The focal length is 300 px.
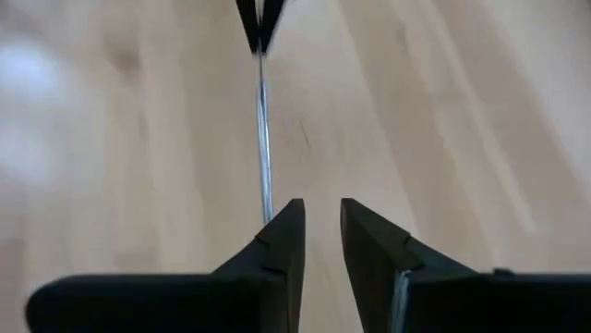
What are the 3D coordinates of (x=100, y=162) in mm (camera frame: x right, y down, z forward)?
(-198, -3, 306)

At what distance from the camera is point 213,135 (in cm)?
29.8

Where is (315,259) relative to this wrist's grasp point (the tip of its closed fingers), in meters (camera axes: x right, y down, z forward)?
(0.008, 0.062, 0.147)

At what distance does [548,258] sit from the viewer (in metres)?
0.235

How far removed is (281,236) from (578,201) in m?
0.289

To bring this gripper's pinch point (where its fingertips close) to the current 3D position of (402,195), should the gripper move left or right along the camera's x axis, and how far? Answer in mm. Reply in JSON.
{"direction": "right", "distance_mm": 84}

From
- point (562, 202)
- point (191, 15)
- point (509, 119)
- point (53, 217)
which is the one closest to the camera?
point (562, 202)

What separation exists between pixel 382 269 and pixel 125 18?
408 mm

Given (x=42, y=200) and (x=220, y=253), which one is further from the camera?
(x=42, y=200)

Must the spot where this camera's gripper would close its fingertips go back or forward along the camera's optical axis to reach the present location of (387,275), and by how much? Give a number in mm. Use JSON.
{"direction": "back", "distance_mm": 41}

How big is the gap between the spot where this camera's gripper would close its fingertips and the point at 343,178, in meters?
0.166

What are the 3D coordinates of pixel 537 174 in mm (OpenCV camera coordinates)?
(207, 8, 251)

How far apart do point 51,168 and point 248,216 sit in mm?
221

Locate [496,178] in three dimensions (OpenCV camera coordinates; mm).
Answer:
(174, 11, 255)

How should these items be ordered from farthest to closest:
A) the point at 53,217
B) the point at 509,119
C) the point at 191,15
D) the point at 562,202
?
the point at 191,15
the point at 53,217
the point at 509,119
the point at 562,202

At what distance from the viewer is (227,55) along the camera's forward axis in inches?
12.59

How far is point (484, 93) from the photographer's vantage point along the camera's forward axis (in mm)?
275

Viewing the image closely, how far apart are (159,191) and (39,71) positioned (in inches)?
8.72

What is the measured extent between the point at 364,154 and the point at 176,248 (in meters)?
0.191

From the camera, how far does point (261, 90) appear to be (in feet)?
0.998

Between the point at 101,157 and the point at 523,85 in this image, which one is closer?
the point at 523,85

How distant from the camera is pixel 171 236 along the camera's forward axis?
27.7 cm

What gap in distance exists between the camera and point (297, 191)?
0.273 m

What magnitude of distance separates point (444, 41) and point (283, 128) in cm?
18.1

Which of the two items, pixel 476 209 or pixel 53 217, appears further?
pixel 53 217

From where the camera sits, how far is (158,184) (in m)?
0.292

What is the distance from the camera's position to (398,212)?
0.258 metres
